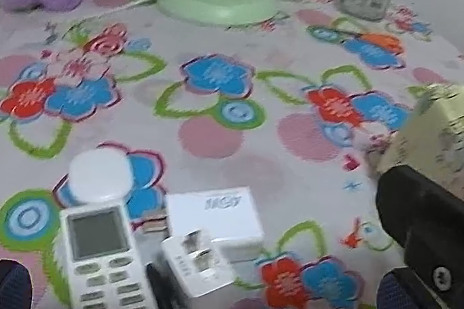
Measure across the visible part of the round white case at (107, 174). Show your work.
Actual size ~ 4.8 cm
Edge pixels: (66, 176), (133, 174)
Size in pixels = sqrt((133 - 66)**2 + (176 - 174)**2) = 67 px
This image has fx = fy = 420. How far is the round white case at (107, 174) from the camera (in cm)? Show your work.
Distance from the camera = focal length * actual size / size in pixels = 420 * 4.8 / 67 = 30.1 cm
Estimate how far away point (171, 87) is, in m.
0.400
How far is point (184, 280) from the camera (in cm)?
19.9
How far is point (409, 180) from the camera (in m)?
0.092
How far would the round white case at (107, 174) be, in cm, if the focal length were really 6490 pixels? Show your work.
Distance from the camera = focal length * actual size / size in pixels = 6490 * 4.8 / 67 = 465.0 cm
